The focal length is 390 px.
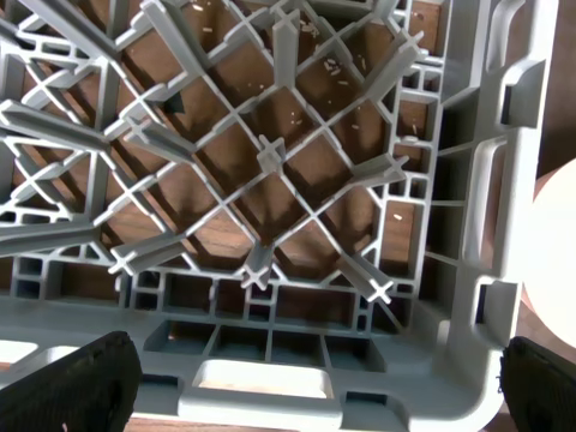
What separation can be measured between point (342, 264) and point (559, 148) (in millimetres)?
170

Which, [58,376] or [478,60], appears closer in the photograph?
[58,376]

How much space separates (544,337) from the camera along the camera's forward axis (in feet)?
0.828

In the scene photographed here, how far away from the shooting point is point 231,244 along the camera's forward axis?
0.831ft

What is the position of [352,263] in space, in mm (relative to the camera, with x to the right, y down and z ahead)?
(35, 25, 207)

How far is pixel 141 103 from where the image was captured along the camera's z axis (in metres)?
0.225

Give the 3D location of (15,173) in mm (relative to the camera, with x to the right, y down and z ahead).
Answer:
(-163, -26, 246)

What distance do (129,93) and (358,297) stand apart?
0.186 meters

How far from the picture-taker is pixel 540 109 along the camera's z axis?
0.504ft

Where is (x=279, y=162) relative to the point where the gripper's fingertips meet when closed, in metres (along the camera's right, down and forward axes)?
(-0.010, -0.056, 0.067)

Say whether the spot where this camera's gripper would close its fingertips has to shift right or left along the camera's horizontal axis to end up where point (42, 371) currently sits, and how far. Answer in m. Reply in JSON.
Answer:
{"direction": "left", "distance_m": 0.052}

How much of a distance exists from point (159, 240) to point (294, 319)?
0.098 m

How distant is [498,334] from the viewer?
0.536 feet

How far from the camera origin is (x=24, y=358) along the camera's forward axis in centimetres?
17.7

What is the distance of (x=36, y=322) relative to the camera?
21.2cm

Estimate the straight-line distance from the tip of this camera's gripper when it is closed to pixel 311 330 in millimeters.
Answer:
149

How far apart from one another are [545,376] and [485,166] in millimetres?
138

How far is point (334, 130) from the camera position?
249mm

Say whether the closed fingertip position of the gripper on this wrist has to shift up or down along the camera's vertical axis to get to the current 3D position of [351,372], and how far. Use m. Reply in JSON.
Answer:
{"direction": "down", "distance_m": 0.045}

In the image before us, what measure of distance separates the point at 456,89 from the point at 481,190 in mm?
64

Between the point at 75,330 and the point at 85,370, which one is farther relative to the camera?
the point at 75,330

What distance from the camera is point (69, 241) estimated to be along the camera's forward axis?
21.5 cm

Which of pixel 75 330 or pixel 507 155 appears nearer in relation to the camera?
pixel 507 155

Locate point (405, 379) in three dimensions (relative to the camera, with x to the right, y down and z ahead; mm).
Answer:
(59, 82, 190)

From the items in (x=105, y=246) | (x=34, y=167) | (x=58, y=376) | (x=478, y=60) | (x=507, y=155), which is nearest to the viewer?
(x=58, y=376)

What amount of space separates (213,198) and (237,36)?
0.098 m

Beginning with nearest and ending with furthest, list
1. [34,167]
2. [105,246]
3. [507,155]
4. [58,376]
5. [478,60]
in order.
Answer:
[58,376] < [507,155] < [478,60] < [34,167] < [105,246]
